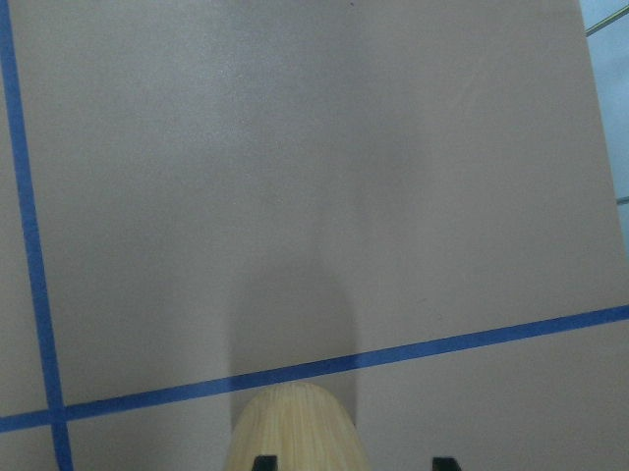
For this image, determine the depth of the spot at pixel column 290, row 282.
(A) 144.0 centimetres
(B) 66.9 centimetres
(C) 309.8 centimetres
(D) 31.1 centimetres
D
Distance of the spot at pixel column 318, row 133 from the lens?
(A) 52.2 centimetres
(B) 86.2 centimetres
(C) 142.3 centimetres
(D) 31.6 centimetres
D
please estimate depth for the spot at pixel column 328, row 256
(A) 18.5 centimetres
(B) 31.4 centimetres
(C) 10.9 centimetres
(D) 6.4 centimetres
B
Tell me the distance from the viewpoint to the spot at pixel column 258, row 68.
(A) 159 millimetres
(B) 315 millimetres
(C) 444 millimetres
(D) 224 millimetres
B
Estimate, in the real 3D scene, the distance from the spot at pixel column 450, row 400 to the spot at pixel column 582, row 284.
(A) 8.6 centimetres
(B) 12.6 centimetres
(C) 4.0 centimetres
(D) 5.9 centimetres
B
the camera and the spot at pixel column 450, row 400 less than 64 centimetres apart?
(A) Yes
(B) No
A
